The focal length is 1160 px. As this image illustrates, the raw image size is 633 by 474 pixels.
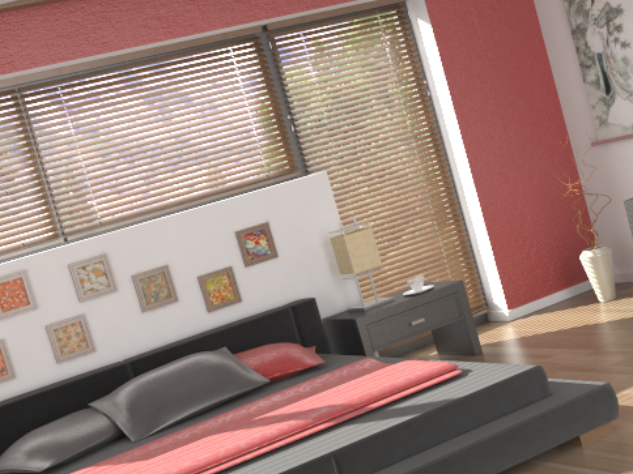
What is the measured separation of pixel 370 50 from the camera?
702 centimetres

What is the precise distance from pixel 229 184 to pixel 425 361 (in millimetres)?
2213

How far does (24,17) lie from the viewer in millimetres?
5953

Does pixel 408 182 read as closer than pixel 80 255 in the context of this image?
No

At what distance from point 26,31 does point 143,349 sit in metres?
1.71

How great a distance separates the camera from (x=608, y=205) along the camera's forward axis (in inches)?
285

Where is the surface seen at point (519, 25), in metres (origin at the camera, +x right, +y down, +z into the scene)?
(1.28, -1.33, 7.29)

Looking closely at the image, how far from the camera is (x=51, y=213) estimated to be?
6138 millimetres

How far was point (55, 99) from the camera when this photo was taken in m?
6.23

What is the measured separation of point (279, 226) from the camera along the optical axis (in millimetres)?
6376

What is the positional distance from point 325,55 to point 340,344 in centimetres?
176

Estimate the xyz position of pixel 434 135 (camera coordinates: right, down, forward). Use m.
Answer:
(0.73, -0.63, 7.18)

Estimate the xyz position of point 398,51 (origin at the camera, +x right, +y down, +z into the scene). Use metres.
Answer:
(0.50, -1.13, 7.08)

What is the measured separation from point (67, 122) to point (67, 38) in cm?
44

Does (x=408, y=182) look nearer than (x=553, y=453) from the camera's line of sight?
No

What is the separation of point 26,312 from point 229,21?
1.94 metres

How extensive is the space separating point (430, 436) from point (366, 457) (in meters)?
0.26

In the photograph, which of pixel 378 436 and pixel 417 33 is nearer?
pixel 378 436

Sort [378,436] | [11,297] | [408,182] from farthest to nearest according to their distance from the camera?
[408,182]
[11,297]
[378,436]

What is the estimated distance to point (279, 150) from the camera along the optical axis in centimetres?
678

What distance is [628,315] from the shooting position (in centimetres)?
626

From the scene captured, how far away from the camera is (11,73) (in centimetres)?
593

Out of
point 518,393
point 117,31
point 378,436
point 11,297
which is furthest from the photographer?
point 117,31
